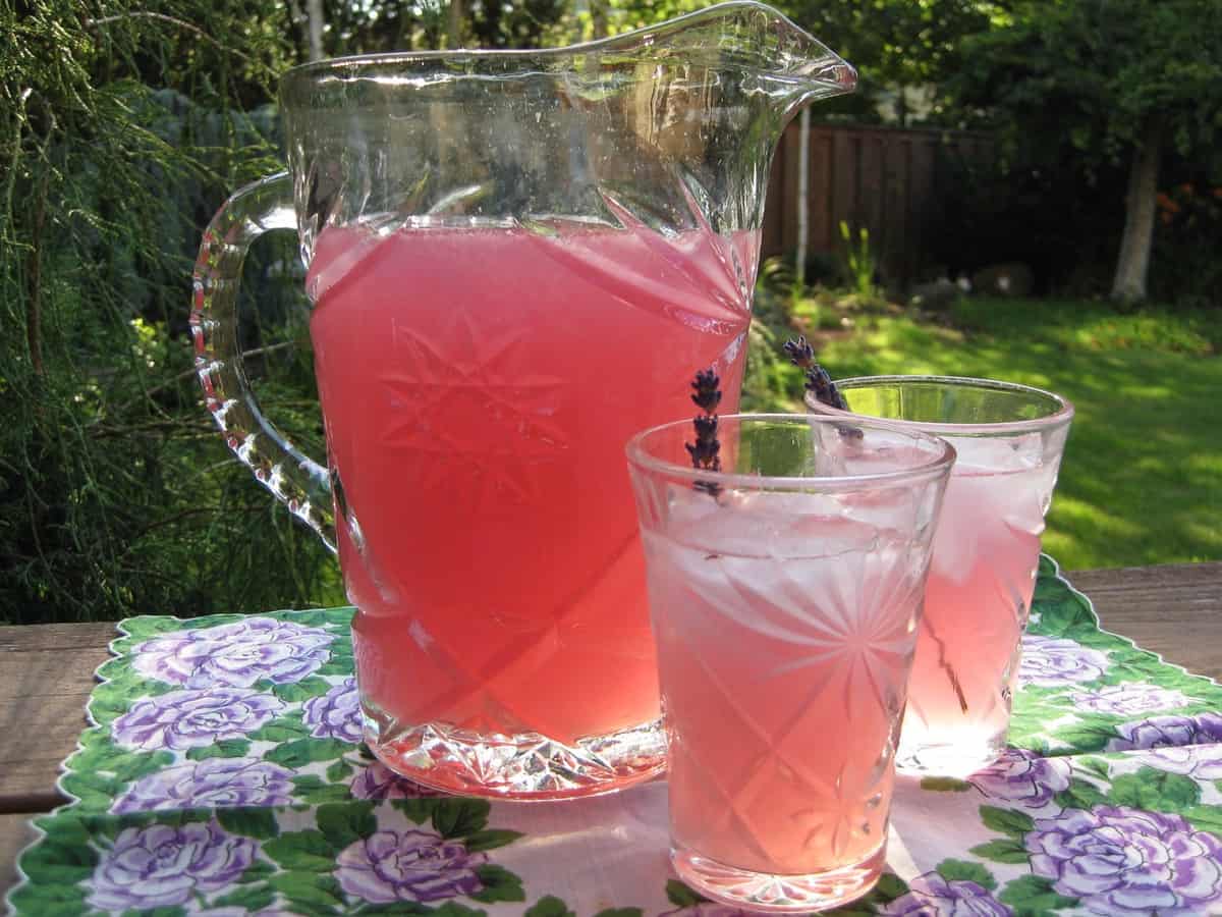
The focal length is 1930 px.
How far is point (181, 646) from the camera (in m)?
0.61
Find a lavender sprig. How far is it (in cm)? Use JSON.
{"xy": [707, 428], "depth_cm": 45.0}
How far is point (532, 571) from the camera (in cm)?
49.4
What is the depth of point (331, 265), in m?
0.50
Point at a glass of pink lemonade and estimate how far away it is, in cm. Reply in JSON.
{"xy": [971, 555], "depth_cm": 50.9}
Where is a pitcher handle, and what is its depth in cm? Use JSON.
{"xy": [227, 356], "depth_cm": 56.2}
